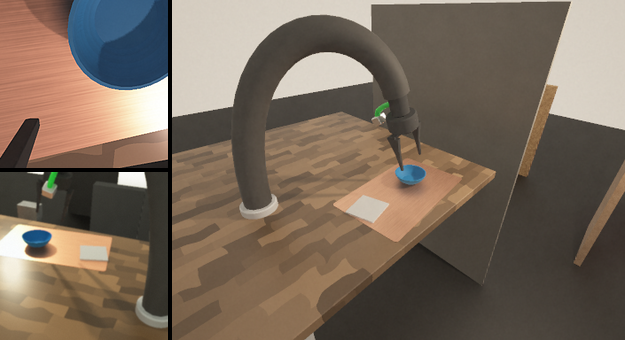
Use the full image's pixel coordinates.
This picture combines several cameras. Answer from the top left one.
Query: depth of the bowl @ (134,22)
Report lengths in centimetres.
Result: 20.6 centimetres.
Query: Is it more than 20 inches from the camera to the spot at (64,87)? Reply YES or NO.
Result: NO.
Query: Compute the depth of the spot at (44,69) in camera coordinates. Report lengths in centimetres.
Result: 21.7 centimetres.
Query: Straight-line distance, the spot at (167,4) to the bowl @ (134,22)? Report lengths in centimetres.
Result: 2.8 centimetres.
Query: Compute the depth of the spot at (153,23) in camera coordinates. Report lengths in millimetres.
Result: 210 millimetres.
